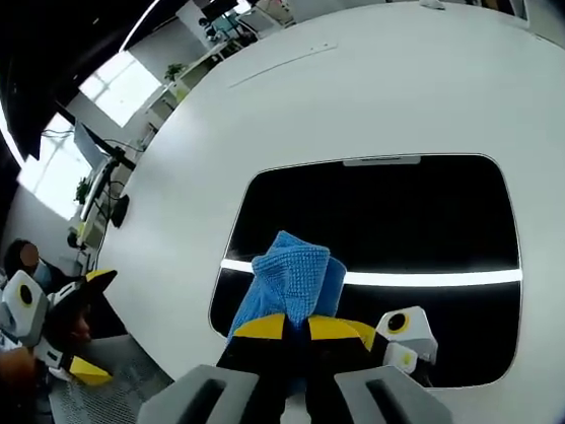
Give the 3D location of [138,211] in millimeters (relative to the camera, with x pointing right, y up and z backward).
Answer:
(-320, 4, -396)

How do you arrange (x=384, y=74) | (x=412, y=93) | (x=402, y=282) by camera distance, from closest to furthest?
(x=402, y=282) < (x=412, y=93) < (x=384, y=74)

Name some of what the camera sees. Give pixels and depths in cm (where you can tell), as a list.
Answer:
- mirror (395,217)
- cloth (287,278): 11.0 cm

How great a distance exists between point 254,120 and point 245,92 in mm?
153

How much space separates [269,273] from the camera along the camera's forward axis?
118 millimetres

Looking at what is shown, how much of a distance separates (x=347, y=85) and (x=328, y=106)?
0.051 meters

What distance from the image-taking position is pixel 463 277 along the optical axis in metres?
0.087

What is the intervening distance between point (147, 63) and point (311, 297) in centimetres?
580.3

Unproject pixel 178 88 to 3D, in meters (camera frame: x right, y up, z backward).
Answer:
(-1.879, 2.237, -3.038)

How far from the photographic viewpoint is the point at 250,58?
630 mm

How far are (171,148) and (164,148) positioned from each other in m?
0.075

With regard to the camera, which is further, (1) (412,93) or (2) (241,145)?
(2) (241,145)

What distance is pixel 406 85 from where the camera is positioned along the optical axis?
191 millimetres

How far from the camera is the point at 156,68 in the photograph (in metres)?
3.538

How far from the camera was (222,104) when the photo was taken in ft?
1.446

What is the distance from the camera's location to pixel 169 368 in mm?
160

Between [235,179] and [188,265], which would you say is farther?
[235,179]

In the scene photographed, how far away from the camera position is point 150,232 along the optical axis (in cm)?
30.9
